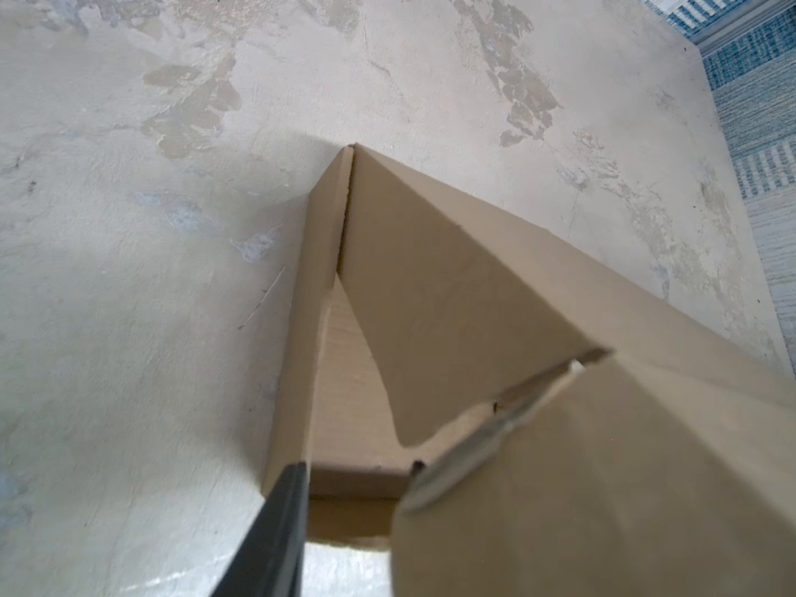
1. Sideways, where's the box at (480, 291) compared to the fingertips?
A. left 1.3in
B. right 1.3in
B
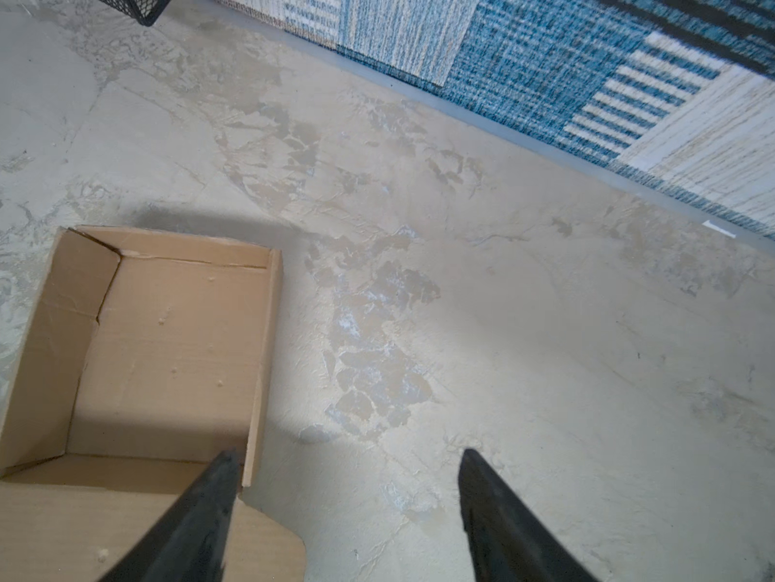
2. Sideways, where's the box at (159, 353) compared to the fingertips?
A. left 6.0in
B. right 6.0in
A
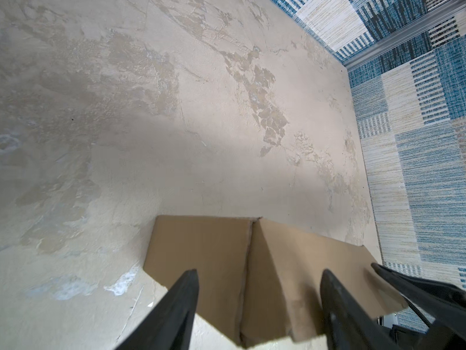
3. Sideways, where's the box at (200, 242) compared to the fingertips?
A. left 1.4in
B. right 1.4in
A
